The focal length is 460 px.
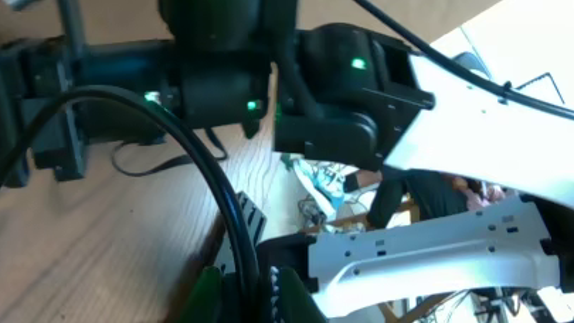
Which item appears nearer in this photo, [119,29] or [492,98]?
[492,98]

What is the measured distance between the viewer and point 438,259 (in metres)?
0.39

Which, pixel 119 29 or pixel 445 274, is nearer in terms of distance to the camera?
pixel 445 274

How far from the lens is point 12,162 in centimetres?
20.6

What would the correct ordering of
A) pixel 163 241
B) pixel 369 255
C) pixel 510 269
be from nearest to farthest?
pixel 510 269 < pixel 369 255 < pixel 163 241

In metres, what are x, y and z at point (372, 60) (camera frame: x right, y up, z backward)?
(0.047, 0.057, -0.257)

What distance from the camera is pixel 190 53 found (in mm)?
238

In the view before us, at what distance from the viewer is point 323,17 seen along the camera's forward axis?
34.40 inches

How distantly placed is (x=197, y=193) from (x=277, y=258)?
216 millimetres

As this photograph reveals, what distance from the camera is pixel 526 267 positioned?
37.2 centimetres

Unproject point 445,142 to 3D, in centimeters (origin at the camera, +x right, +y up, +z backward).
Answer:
(9.1, 1.1, -27.3)

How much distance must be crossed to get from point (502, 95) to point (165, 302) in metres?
0.39

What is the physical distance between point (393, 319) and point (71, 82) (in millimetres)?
2628

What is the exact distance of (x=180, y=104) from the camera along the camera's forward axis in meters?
0.25

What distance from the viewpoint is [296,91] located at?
245mm

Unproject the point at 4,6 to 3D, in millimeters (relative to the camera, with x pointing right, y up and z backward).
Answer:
(-312, 171, -473)

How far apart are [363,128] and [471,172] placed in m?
0.09

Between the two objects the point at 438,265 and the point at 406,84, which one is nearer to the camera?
the point at 406,84

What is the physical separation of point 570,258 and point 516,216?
0.05 meters

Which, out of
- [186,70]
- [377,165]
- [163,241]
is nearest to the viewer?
[186,70]

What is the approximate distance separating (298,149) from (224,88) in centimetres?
5.3

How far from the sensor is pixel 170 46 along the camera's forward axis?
0.814 feet

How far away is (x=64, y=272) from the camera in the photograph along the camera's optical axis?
16.27 inches
